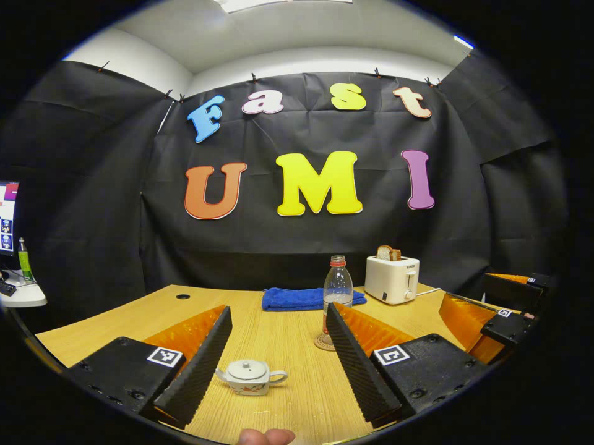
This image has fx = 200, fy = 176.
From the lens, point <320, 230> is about 0.780 meters away.
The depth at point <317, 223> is 0.784 meters.
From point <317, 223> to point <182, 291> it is 0.644 meters.
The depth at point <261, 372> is 0.175 meters.
